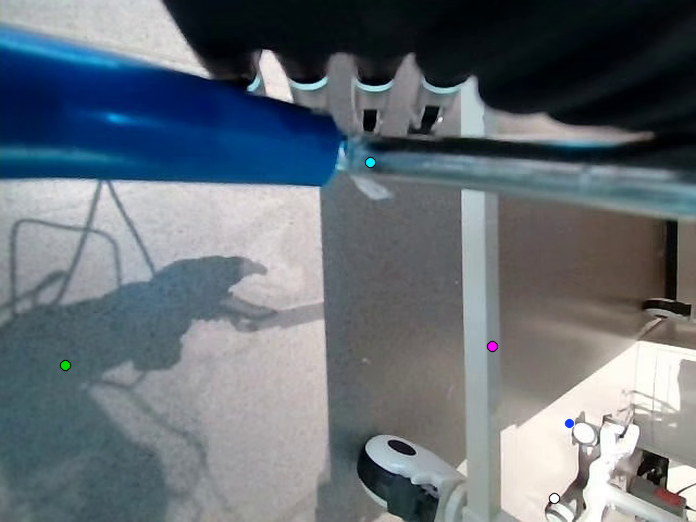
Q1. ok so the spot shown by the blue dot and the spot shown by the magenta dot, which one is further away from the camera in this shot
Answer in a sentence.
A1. As for the spot shown by the blue dot and the spot shown by the magenta dot, the farther away is the spot shown by the blue dot.

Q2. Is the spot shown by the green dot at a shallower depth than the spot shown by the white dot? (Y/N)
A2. Y

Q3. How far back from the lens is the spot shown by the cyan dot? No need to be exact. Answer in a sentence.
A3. The z-distance from the camera to the spot shown by the cyan dot is 101 mm.

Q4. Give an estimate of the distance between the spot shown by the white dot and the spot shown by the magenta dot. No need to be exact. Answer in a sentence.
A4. The vector from the spot shown by the white dot to the spot shown by the magenta dot has a length of 788 mm.

